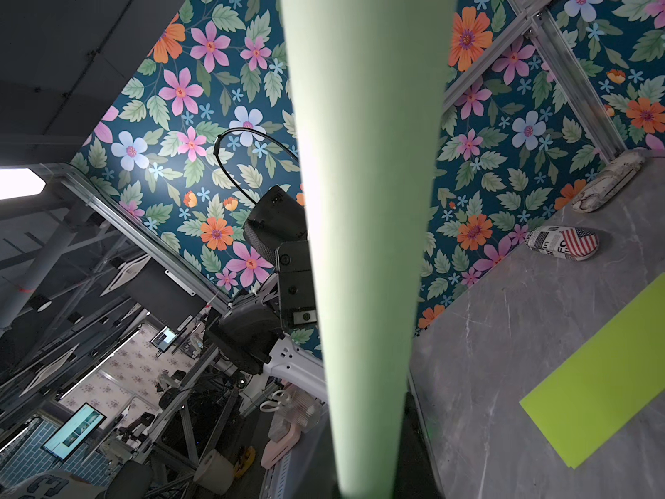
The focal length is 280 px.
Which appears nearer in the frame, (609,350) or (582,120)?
(609,350)

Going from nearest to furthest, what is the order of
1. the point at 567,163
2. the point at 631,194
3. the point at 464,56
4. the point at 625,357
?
1. the point at 625,357
2. the point at 631,194
3. the point at 464,56
4. the point at 567,163

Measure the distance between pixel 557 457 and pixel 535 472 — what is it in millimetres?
37

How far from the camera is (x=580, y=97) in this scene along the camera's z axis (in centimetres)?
61.7

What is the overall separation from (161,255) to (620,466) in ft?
3.135

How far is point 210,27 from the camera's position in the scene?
2.137 ft

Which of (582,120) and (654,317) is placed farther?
(582,120)

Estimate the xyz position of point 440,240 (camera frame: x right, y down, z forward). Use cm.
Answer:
(31.3, -2.5, 77.6)

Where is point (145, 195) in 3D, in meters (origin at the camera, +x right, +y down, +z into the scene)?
(-0.482, -0.133, 0.772)

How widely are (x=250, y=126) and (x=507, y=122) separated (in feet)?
2.132

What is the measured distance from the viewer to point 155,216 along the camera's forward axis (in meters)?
0.788

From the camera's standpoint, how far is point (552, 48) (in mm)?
593

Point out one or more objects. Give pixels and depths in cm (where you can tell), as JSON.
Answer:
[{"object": "pale green paper", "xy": [368, 216]}, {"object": "grey marble desk", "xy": [506, 327], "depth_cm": 56.4}, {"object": "floral wall", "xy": [506, 172], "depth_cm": 71.0}]

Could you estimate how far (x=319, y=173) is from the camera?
0.045 metres

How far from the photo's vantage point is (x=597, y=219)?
56.1 cm

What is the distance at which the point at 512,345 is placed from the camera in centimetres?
52.6

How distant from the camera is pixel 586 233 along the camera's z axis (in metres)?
0.517

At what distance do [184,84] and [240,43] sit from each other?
0.163m
